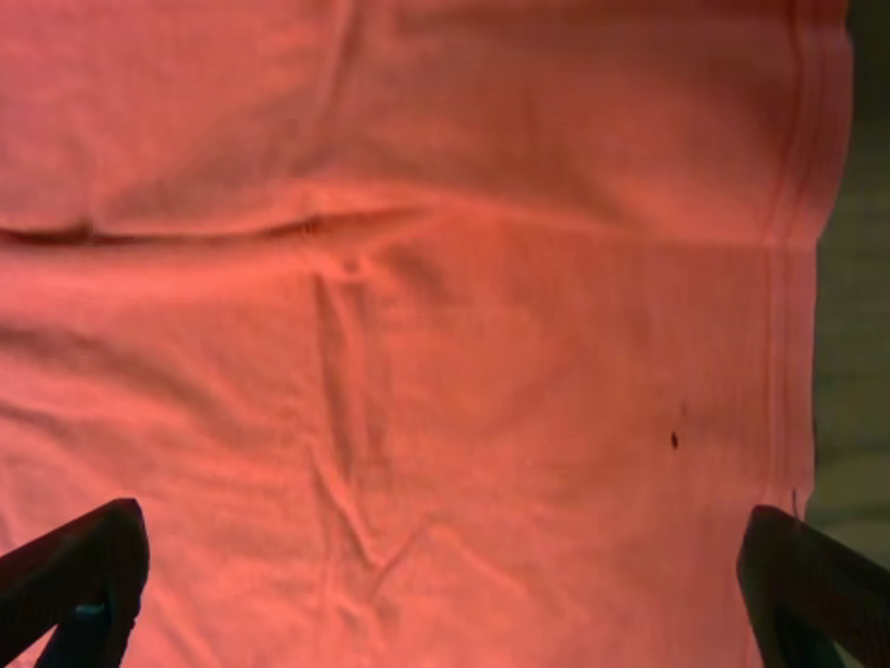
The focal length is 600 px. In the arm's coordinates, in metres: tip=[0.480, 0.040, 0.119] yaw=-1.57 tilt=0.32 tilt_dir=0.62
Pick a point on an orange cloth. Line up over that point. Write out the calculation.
Orange cloth: pixel (340, 269)
Spot straight below the gripper: (511, 369)
Error right in the picture ≈ -0.065 m
Error up in the picture ≈ 0.035 m
Picture right, in the arm's axes = (cos(yaw), sin(yaw)) = (cos(-1.57), sin(-1.57)) = (0.001, -1.000)
Picture up, in the arm's axes = (-sin(yaw), cos(yaw)) = (1.000, 0.001)
Move = error right × picture right + error up × picture up = -0.065 × (0.001, -1.000) + 0.035 × (1.000, 0.001) = (0.035, 0.065) m
Target = tip + move = (0.480, 0.040) + (0.035, 0.065) = (0.515, 0.105) m
Length of the move = √(0.035² + 0.065²) = 0.074 m
Already lined up (within 0.02 m)? 0.074 ≥ 0.02, so no
